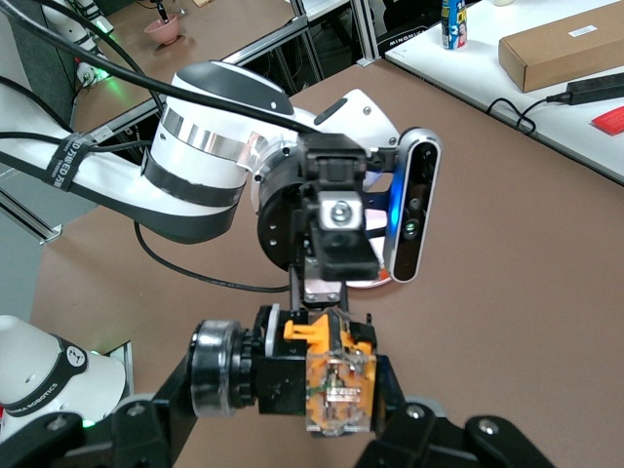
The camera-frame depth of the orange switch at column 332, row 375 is 126 millimeters.
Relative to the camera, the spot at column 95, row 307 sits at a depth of 860 millimeters.
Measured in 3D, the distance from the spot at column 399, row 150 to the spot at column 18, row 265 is 1367 millimeters.
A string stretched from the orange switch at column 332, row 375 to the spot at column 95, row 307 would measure 902 millimeters.
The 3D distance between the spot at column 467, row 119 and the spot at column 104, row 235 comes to 993 millimeters.
